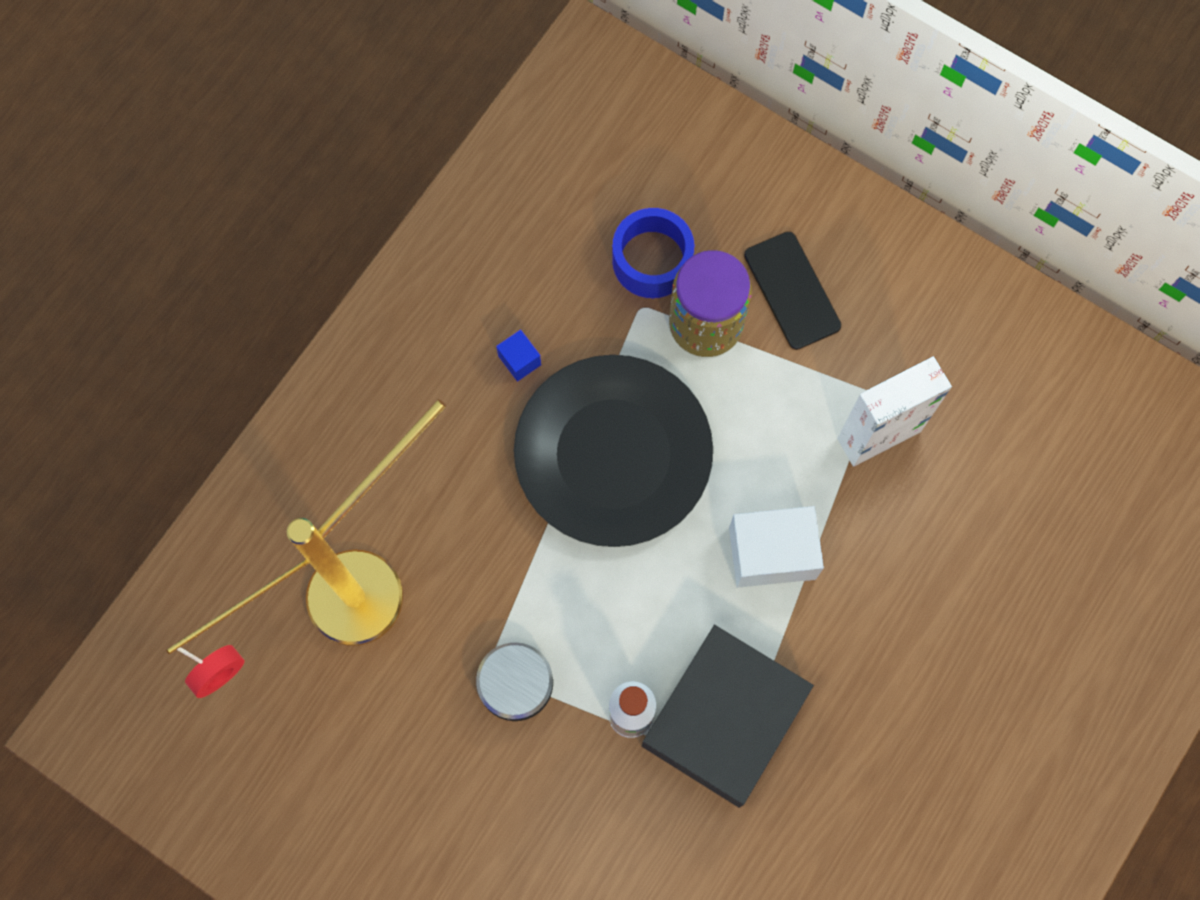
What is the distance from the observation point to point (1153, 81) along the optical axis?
274.8cm

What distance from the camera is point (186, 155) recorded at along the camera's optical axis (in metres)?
2.713

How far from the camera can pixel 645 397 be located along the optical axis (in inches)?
75.47

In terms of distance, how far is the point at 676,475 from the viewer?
1.891 metres

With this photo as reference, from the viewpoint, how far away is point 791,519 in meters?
1.815

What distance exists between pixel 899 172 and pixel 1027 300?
0.755 feet

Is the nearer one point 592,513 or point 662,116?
point 592,513

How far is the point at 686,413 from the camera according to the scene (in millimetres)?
1903

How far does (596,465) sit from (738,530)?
19.4 centimetres

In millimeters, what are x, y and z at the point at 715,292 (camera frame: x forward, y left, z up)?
(1821, -129, 177)

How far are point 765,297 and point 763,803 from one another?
1.954 feet

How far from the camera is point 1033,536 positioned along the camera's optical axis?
6.171 ft

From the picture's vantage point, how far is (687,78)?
2037mm

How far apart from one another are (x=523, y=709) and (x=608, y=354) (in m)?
0.437

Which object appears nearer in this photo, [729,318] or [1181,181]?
[1181,181]

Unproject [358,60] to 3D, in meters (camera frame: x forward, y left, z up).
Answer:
(2.759, 0.410, 0.662)
